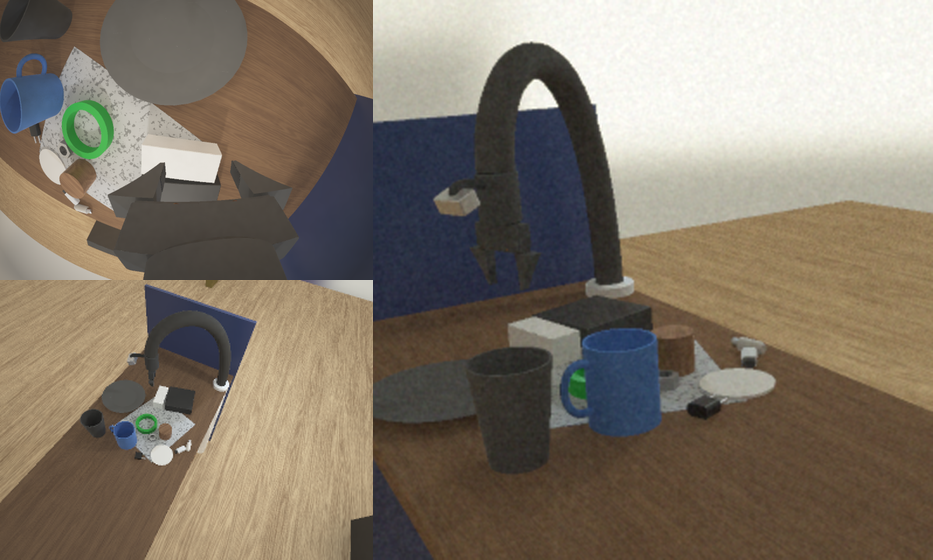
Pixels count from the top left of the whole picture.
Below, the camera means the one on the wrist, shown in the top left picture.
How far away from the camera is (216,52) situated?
19.5cm

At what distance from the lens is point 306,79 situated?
0.693 ft

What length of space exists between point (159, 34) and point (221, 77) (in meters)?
0.109

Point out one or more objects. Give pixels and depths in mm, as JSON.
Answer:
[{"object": "plate", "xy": [173, 48], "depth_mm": 196}, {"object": "box", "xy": [181, 157], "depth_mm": 216}, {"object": "cylinder", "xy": [78, 178], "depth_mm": 223}, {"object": "plug", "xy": [82, 209], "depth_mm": 301}, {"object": "nut", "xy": [63, 150], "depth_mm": 251}, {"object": "mug", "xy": [32, 96], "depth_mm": 143}]

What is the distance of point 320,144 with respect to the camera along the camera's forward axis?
26.0cm

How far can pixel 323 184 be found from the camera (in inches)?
10.96

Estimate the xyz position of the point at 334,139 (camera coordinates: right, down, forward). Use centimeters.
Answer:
(35.5, -0.1, 25.6)

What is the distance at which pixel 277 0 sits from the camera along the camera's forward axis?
2.345ft

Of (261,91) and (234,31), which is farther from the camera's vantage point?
(261,91)

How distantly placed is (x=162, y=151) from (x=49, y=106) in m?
0.210

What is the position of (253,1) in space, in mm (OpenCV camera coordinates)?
(479, -993, 740)

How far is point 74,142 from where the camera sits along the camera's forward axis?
234mm

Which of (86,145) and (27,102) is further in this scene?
(86,145)

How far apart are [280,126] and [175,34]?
22.8 cm

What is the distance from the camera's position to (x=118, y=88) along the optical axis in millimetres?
219

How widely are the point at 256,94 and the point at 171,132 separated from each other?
149 mm

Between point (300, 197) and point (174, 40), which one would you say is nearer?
point (174, 40)

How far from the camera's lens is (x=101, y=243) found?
1189 mm
